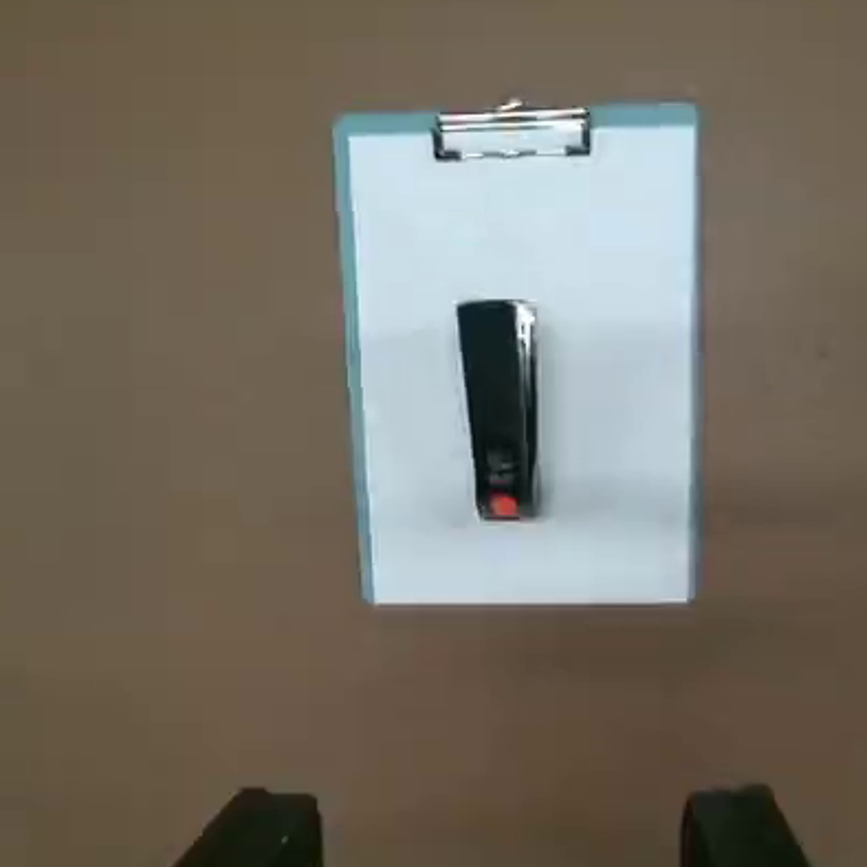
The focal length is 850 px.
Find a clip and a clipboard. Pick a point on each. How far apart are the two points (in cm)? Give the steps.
Clip: at (511, 139), depth ≈ 50.9 cm
Clipboard: at (357, 375), depth ≈ 54.4 cm
Offset across the image ≈ 16.8 cm
Depth offset = 54.4 − 50.9 = 3.5 cm
Straight-line distance = √(offset across the image² + depth offset²) = √(16.8² + 3.5²) = 17.2 cm
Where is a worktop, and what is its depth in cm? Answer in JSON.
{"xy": [69, 549], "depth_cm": 57.7}
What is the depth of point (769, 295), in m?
0.523
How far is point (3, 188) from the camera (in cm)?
53.2
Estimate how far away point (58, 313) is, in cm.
54.6
